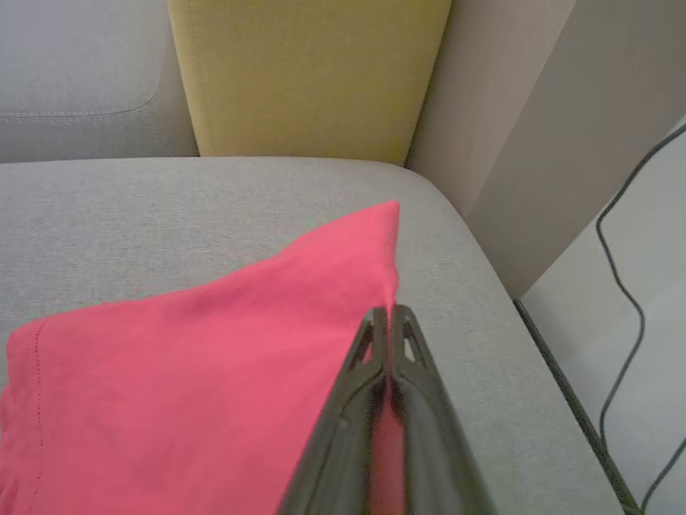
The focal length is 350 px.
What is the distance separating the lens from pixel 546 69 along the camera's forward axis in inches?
12.77

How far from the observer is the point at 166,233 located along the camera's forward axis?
0.326 metres

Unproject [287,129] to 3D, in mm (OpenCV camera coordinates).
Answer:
(-73, -170, 485)

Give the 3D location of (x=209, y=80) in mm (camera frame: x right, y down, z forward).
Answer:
(-152, -204, 424)

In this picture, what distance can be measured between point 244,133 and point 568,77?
1.268 feet

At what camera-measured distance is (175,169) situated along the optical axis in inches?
15.53

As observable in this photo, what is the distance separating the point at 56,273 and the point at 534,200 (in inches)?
20.51

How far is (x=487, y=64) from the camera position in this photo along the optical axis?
0.379 meters

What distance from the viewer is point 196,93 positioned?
1.440 feet

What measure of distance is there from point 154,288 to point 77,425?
10.9 centimetres

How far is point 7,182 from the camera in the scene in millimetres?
347

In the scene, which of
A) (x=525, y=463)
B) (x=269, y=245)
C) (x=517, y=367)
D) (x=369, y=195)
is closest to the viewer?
(x=525, y=463)

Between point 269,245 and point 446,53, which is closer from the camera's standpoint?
point 269,245

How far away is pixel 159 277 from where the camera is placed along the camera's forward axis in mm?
293

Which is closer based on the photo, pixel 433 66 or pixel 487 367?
pixel 487 367

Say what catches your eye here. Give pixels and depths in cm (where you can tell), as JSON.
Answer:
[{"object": "yellow backrest", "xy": [311, 71], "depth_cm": 42.9}, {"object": "beige wall", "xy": [532, 107], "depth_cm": 35.6}, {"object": "garment", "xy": [196, 371]}]

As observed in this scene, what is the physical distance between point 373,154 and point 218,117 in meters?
0.221

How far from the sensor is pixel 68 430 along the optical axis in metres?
0.195
